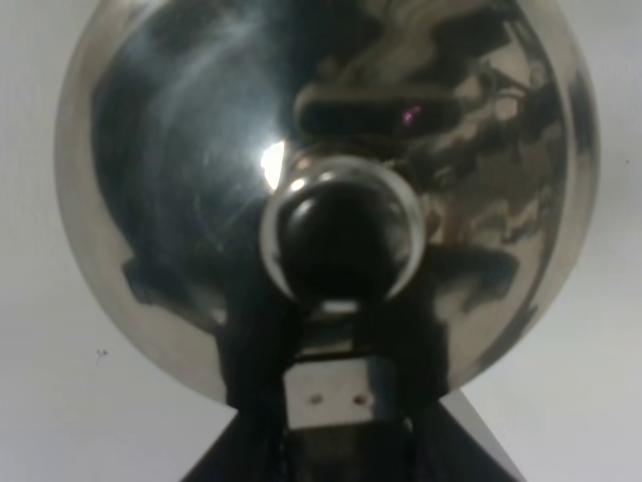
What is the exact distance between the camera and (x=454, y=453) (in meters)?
0.09

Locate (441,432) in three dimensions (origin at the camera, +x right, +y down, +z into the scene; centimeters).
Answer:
(1.8, 2.9, 9.4)

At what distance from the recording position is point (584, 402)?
265mm

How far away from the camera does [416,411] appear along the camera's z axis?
0.10 meters

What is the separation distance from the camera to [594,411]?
264 millimetres

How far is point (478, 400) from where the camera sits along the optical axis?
31.4 cm

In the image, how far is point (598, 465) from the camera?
0.919 ft

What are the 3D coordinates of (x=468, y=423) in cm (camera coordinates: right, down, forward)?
(7.7, 9.8, 33.1)

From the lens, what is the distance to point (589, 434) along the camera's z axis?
274 mm

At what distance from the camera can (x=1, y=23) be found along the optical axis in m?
0.24

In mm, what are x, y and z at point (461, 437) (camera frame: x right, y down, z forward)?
(21, 30, 93)

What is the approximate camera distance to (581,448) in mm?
282
